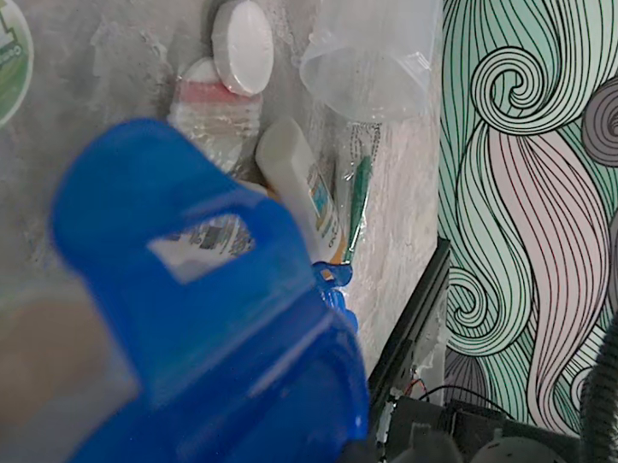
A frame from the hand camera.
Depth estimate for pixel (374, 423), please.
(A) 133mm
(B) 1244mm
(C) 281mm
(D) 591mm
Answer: D
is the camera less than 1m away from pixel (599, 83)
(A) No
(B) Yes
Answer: B
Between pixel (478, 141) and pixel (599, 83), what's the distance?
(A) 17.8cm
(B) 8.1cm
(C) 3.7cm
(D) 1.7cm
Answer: A
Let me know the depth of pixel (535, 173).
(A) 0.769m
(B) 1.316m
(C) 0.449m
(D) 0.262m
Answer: A
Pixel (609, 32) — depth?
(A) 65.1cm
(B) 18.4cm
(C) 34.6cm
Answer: A
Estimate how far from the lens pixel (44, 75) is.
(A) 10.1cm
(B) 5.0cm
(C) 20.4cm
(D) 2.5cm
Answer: C
